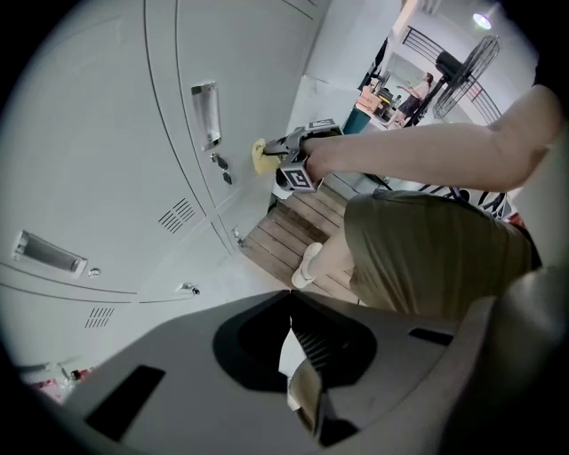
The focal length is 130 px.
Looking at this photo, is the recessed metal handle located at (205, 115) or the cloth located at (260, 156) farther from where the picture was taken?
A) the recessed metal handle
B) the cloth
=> B
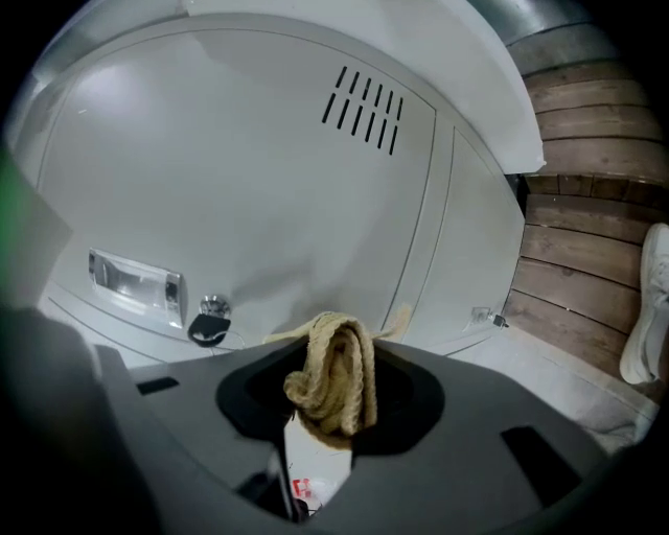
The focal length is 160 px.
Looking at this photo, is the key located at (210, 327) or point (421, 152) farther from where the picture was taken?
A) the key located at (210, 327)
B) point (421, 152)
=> B
